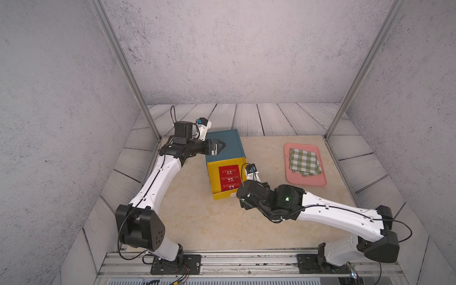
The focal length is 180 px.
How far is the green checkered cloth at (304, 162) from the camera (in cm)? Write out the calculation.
True span ~ 18.3 cm
Opposite edges: (288, 160), (319, 165)
Span in pixels = sqrt((319 - 288)**2 + (165 - 160)**2) = 31 px
Depth = focal length * true span / span in pixels = 180 * 18.3 / 31 = 106.3 cm
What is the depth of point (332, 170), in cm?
105.9
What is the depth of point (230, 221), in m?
0.87
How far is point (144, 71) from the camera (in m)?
0.93
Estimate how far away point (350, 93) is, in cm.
99.6
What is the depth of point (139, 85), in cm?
98.6
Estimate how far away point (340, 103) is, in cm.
107.2
